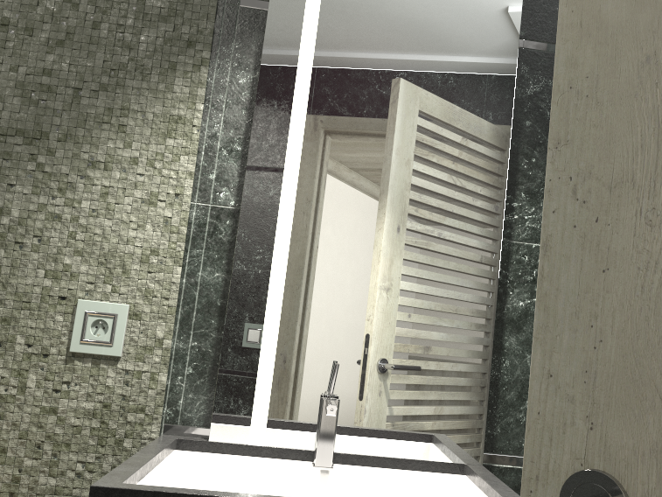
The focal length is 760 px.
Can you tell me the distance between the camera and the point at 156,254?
6.52 ft

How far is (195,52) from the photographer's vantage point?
204cm

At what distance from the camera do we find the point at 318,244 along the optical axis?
1.95 meters

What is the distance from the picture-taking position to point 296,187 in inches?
77.5

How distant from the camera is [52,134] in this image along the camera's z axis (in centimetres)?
201

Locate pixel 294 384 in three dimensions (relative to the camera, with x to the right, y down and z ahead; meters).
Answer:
(-0.09, 0.33, 1.92)

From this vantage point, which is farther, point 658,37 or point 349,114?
point 349,114

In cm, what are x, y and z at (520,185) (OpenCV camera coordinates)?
(51, -17, 203)

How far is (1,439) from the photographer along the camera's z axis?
1933 millimetres

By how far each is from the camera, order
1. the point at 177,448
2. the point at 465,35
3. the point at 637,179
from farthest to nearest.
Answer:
the point at 465,35 → the point at 177,448 → the point at 637,179

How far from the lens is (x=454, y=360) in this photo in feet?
6.34

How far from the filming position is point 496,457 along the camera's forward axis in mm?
1955

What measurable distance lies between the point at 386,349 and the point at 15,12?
1.29 m

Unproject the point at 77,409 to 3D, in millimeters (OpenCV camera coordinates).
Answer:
(-612, 389, 1945)

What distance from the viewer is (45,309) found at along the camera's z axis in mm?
1969

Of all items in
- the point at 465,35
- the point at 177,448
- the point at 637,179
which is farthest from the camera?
the point at 465,35

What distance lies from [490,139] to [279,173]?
1.84 ft

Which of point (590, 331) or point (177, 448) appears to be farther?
point (177, 448)

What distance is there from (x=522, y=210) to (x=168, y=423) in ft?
3.48

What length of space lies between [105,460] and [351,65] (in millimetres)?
1164

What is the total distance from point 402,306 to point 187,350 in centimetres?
55

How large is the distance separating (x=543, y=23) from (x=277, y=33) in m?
0.74

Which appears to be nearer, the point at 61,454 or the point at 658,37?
the point at 658,37
